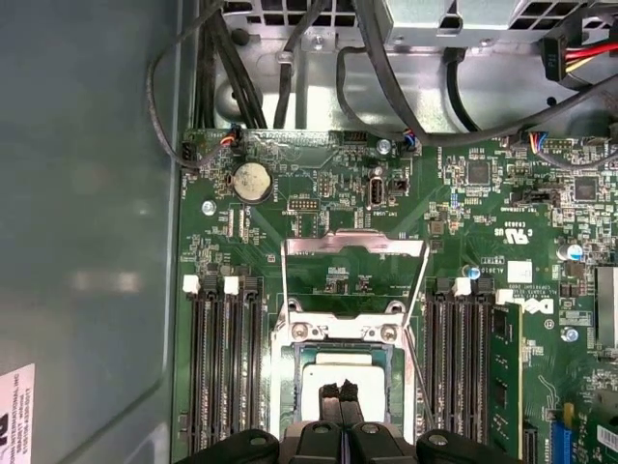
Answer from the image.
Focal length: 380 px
Is the surface at <262, 250> located more distant from the camera compared to the surface at <106, 84>? Yes or no?
Yes
Could you estimate how far the surface at <592, 430> is from the camera?
17.6 cm
Please identify which of the surface at <159, 138> and the surface at <606, 205> is nearest the camera.
The surface at <159, 138>
How distant is the surface at <361, 135> from the surface at <262, 250>?
8.1 cm
What is the distance between the camera and the surface at <168, 433>?
20.2 cm
How far is the surface at <361, 135> from where the picture was taken?
20.4 cm
The surface at <106, 84> from the surface at <592, 430>, distance?
25.6 cm
